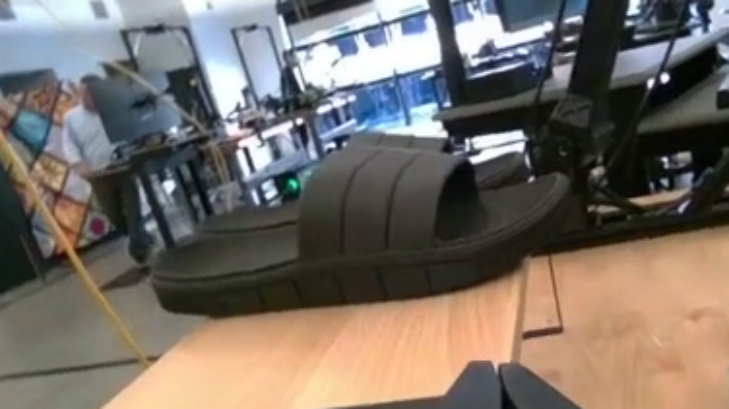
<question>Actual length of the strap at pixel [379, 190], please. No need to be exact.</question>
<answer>0.10m</answer>
